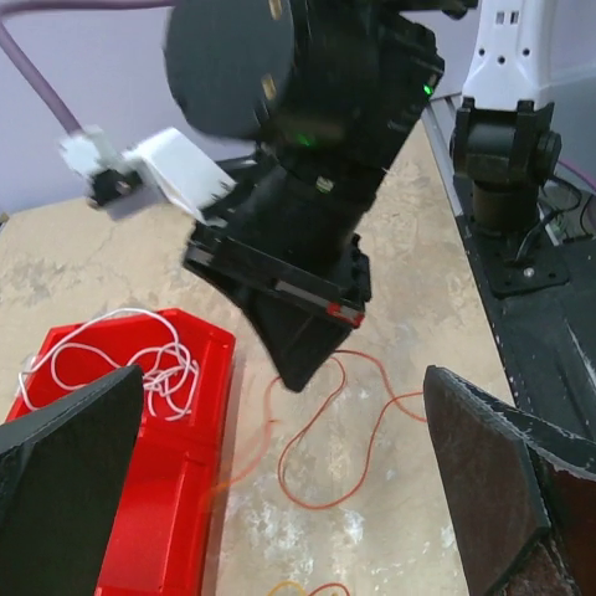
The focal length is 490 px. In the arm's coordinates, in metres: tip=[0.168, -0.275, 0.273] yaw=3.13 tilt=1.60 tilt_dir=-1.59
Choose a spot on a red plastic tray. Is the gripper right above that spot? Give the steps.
Red plastic tray: at (139, 570)
Going straight down, the gripper lands at: (398, 587)
Error right in the picture ≈ -0.201 m
Error up in the picture ≈ 0.024 m
Picture right, in the arm's axes = (cos(yaw), sin(yaw)) = (cos(3.13), sin(3.13)) = (-1.000, 0.012)
Picture up, in the arm's axes = (-sin(yaw), cos(yaw)) = (-0.012, -1.000)
Move = error right * picture right + error up * picture up = -0.201 * (-1.000, 0.012) + 0.024 * (-0.012, -1.000) = (0.201, -0.026) m
Goal = tip + move = (0.168, -0.275) + (0.201, -0.026) = (0.369, -0.301) m
Length of the move = sqrt(0.201^2 + (-0.026)^2) = 0.203 m
Lined up (within 0.02 m)? 0.203 >= 0.02, so no
